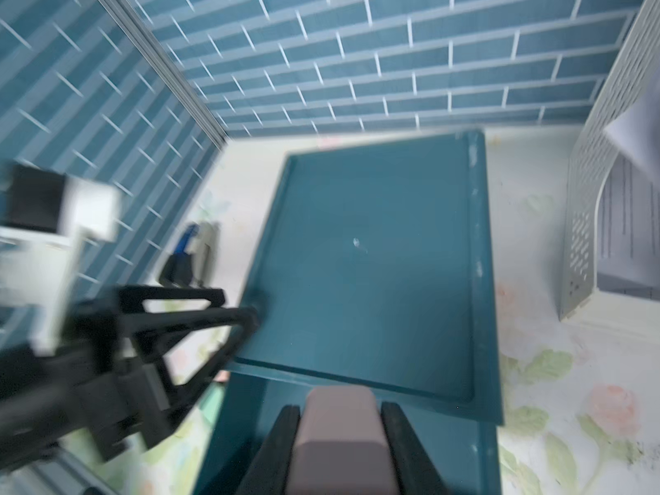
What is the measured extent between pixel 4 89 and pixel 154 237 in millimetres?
335

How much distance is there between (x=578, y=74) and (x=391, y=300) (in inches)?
19.16

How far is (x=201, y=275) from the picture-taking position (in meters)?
0.556

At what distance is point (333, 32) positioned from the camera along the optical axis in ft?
1.699

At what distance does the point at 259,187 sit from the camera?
0.663 meters

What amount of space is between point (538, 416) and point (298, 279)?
0.312 metres

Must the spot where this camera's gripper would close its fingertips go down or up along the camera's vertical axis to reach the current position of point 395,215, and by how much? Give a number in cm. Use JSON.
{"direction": "up", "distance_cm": 7.5}

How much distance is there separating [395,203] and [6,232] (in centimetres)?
23.1

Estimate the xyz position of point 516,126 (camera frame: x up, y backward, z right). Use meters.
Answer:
(0.205, -0.511, 0.341)

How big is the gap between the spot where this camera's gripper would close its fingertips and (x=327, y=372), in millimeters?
86

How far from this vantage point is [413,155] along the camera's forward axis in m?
0.238

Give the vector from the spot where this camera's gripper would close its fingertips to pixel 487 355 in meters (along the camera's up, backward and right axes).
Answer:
(-0.003, -0.058, 0.086)

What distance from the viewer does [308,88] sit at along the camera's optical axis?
627 millimetres

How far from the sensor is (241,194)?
26.55 inches

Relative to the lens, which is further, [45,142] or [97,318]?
[45,142]

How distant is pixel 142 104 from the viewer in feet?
2.059

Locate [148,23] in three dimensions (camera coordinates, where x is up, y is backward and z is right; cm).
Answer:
(47.3, -64.1, -41.2)

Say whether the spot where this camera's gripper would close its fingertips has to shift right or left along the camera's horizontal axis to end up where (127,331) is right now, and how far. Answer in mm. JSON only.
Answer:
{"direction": "left", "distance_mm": 112}

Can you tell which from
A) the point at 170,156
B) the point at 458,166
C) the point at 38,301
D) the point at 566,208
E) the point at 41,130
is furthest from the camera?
the point at 170,156

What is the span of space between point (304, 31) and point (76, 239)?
53.9 cm

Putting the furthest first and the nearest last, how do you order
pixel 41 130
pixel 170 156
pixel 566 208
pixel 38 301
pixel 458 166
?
pixel 170 156, pixel 41 130, pixel 566 208, pixel 458 166, pixel 38 301

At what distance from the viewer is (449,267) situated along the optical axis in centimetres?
18.2

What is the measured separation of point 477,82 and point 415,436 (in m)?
0.568

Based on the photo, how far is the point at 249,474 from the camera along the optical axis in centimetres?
6.4

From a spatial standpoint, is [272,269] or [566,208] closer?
[272,269]

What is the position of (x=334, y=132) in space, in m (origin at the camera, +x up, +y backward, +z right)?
(0.250, -0.655, 0.012)

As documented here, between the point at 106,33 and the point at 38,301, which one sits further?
the point at 106,33
